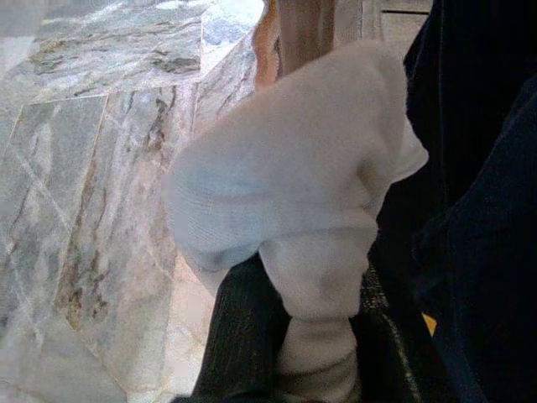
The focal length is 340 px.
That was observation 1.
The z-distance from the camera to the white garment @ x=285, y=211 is 5.8 cm.
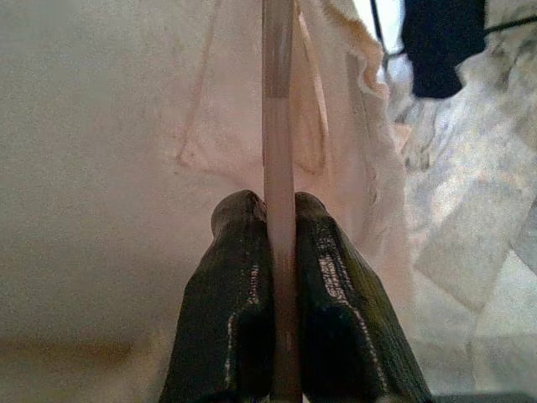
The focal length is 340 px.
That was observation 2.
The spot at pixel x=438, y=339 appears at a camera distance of 66.6 cm.
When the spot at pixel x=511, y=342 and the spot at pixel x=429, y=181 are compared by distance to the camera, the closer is the spot at pixel x=511, y=342.
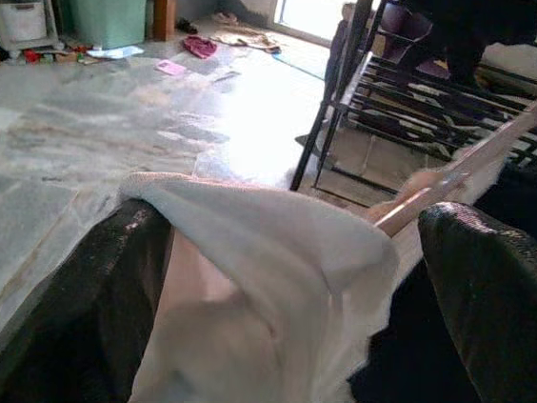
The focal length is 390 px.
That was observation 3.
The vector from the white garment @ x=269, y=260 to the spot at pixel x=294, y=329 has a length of 2.5 cm.
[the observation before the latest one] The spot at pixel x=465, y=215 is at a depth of 74.7 cm.
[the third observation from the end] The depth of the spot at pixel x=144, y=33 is 117.1 cm.
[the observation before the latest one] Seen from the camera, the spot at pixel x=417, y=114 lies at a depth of 92.5 cm.
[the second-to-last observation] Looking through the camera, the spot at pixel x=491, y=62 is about 88.7 cm away.
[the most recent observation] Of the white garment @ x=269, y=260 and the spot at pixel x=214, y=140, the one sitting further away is the spot at pixel x=214, y=140.
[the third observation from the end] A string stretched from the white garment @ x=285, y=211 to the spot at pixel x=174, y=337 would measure 78.0 cm.
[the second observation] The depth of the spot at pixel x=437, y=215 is 77.3 cm.
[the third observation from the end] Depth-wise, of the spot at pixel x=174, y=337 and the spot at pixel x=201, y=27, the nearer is the spot at pixel x=174, y=337.
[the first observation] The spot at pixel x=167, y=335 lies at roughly 74.9 cm from the camera.
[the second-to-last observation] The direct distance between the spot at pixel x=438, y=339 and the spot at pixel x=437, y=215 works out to 26.8 cm.
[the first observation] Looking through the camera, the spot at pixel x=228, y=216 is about 6.3 cm away.
